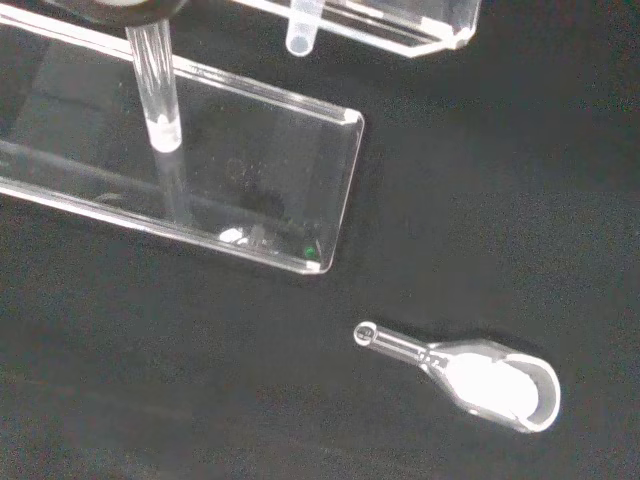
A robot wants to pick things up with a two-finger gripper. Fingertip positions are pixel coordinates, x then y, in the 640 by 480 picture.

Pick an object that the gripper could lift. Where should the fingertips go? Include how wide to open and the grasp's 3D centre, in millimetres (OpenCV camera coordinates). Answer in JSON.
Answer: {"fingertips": [[485, 415], [515, 337]], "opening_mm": 44, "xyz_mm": [90, 68, 311]}

